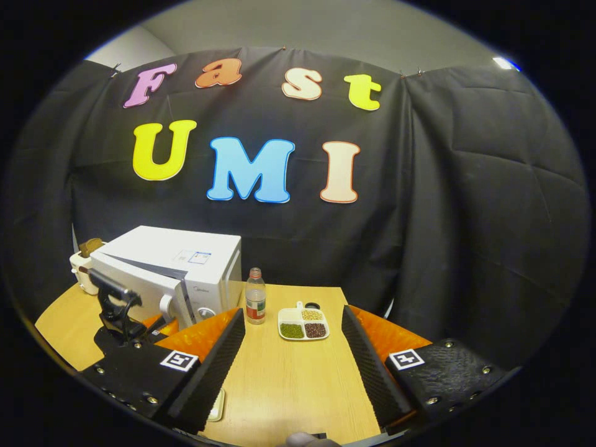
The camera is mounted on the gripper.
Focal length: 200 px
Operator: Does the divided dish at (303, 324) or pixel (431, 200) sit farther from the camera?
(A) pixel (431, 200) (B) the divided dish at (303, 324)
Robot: A
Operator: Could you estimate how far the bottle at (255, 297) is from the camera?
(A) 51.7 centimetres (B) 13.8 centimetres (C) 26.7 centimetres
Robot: A
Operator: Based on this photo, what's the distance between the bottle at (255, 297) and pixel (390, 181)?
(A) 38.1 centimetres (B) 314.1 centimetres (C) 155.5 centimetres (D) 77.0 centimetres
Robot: D
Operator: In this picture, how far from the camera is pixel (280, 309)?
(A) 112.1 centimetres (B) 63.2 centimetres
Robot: B
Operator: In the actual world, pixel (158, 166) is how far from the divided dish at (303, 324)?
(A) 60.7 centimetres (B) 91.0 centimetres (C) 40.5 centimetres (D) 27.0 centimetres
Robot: B
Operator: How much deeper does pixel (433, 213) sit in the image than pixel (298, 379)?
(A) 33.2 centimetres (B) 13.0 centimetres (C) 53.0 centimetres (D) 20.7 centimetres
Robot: A
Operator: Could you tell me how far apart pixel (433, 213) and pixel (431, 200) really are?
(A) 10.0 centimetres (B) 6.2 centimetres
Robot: B
